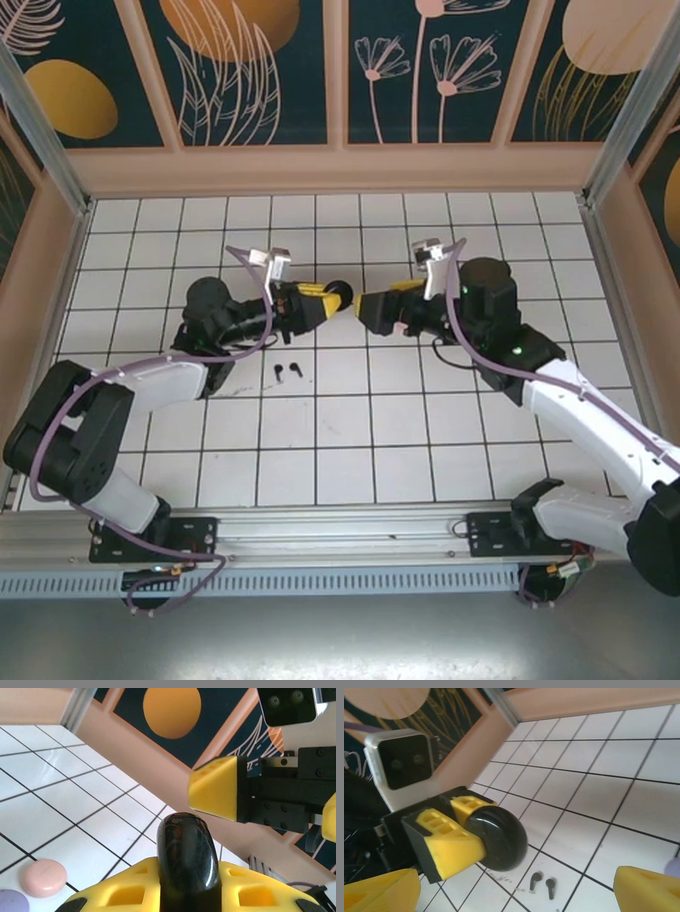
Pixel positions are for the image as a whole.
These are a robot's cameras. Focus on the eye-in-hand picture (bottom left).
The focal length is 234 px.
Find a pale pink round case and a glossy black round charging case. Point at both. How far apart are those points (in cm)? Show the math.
Pale pink round case: pixel (43, 876), depth ≈ 28.4 cm
Glossy black round charging case: pixel (185, 845), depth ≈ 7.5 cm
Gap across the image ≈ 19.9 cm
Depth gap = 28.4 - 7.5 = 20.9 cm
Total distance = √(gap across the image² + depth gap²) = √(19.9² + 20.9²) = 28.9 cm
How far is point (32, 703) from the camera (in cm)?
59.5
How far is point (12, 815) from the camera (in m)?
0.35
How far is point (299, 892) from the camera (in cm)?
6.7
